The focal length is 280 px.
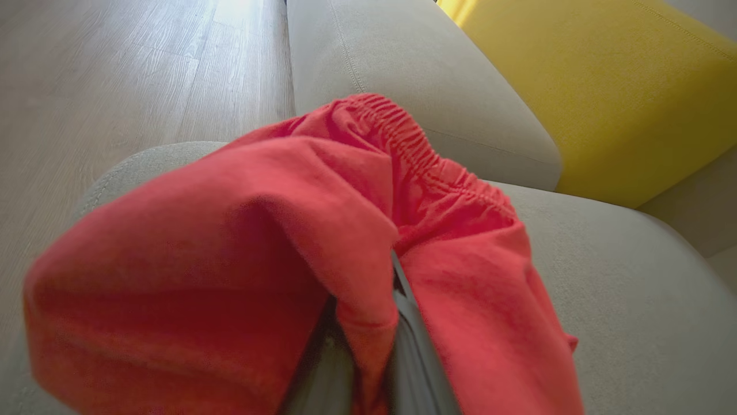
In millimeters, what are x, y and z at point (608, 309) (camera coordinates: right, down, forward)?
(247, 104, 287)

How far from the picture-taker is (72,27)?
78.0 cm

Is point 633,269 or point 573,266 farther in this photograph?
point 633,269

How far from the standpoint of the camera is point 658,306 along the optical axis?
1.091 ft

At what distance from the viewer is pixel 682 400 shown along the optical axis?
0.252 m

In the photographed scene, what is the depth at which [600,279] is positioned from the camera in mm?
316

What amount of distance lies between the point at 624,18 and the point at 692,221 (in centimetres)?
51.7

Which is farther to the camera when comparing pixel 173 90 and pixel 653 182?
pixel 173 90

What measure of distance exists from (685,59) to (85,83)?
132.0 centimetres

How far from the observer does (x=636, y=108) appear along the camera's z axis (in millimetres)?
573

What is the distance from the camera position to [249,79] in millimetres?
937

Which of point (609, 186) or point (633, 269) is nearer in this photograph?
point (633, 269)

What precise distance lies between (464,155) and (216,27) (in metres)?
1.088

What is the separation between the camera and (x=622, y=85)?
0.599 m

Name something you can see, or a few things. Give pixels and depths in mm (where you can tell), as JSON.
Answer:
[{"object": "shorts", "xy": [322, 231]}, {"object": "yellow cushion", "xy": [604, 87], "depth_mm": 628}]

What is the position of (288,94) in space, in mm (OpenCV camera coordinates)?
(-264, -383, 968)

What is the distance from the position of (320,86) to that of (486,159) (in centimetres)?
34.7

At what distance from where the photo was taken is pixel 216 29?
1.057 meters
